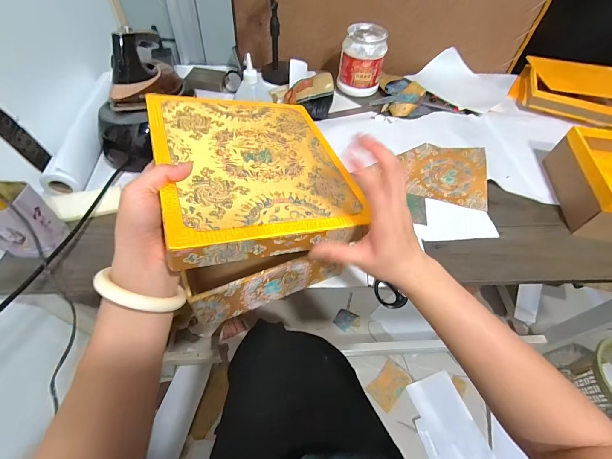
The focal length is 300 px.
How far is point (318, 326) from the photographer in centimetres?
115.0

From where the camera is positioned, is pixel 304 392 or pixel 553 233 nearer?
pixel 304 392

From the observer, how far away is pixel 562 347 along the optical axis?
1.184 meters

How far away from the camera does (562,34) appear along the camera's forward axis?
1.031 m

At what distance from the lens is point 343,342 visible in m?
1.133

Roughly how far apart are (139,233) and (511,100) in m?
0.994

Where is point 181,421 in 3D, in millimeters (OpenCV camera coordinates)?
(-389, 600, 944)

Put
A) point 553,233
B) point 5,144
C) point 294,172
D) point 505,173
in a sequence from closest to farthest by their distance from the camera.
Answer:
point 294,172
point 5,144
point 553,233
point 505,173

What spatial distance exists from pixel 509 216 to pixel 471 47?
584 mm

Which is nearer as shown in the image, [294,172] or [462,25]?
[294,172]

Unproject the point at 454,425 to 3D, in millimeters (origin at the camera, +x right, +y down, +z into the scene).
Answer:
(480, 633, 979)

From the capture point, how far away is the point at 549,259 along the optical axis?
56.9 centimetres

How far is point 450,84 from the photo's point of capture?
875 millimetres

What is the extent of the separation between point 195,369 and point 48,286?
666mm

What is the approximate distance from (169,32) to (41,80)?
0.391 meters

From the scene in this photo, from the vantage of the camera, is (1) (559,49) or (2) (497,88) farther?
(1) (559,49)

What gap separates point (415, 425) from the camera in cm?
97.4

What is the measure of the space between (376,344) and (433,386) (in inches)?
8.77

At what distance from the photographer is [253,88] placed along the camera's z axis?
55.7cm

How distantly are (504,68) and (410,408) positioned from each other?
111.0cm

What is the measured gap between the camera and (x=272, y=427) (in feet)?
1.572

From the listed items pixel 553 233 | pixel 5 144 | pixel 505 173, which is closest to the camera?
pixel 5 144

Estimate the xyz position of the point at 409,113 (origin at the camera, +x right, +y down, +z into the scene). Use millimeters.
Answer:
(262, -294, 766)
